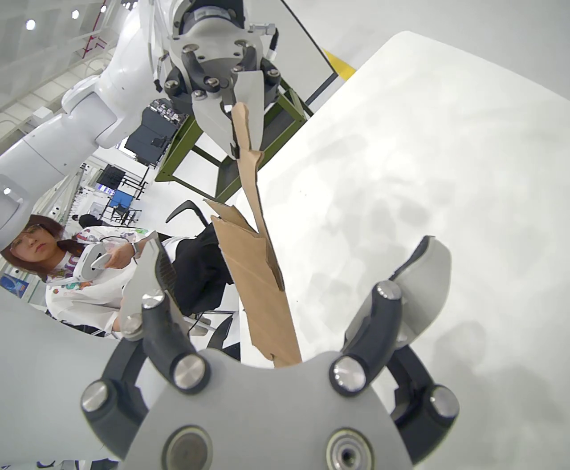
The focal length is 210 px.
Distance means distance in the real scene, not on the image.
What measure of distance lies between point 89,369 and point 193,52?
494mm

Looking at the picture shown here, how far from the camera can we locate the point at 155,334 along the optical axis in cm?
6.5

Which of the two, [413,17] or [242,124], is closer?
[242,124]

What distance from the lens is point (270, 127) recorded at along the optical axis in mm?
1116

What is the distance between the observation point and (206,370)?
0.054m

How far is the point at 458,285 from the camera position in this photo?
21.5 cm

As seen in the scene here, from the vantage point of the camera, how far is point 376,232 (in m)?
0.310

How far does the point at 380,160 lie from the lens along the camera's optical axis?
339 millimetres

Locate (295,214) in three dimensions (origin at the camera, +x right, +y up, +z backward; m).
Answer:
(0.032, 0.015, -0.448)

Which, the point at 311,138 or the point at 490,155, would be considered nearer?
the point at 490,155

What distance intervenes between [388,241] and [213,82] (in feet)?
0.911

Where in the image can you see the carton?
(262, 289)

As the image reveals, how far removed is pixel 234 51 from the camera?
0.150m

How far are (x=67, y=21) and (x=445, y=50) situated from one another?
6440mm

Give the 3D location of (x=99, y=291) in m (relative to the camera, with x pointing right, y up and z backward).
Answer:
(-0.726, -0.284, -0.801)

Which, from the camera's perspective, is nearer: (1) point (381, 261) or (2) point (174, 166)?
(1) point (381, 261)

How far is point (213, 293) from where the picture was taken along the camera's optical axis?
0.768 metres

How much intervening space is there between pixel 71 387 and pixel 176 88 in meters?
0.464
